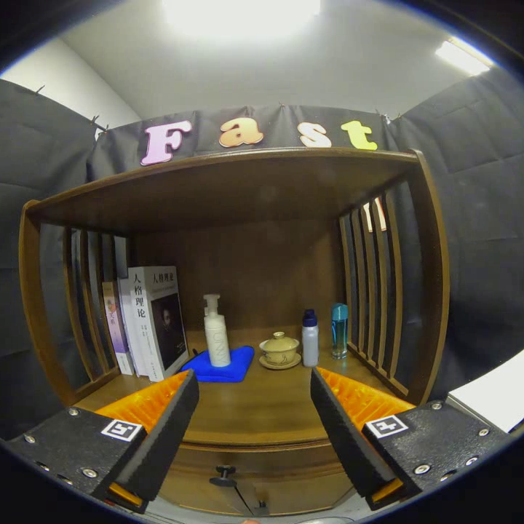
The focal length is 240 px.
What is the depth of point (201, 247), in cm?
56.0
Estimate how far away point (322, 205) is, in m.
0.41
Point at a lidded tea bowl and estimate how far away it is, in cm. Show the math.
Position in the image: (279, 350)
Edges: (261, 351), (298, 351)
Size in the image = 298 − 261 = 37 px
Real size ≈ 7.1 cm
Distance from the camera = focal length × real size ÷ size in the image = 240 × 7.1 ÷ 37 = 46.1 cm
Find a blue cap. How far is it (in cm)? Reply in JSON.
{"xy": [310, 319], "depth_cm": 43.8}
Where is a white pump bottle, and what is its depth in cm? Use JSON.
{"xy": [215, 335], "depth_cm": 45.7}
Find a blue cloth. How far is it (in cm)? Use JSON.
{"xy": [224, 374], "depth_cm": 41.6}
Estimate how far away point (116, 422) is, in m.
0.06
